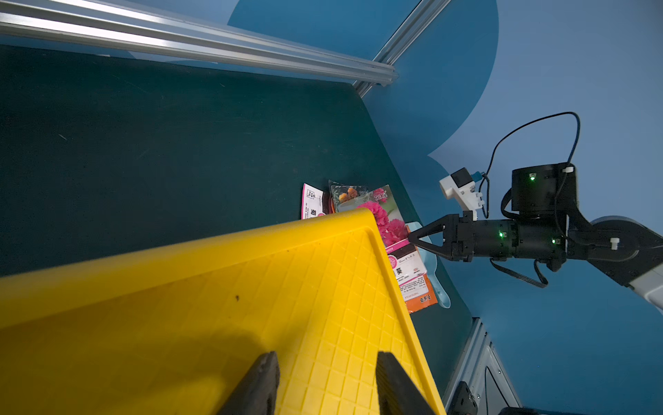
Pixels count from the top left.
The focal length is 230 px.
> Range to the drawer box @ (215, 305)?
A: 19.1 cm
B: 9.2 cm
B
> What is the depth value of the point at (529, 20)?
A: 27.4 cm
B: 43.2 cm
B
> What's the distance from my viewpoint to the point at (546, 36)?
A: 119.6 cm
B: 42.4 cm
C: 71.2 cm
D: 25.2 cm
B
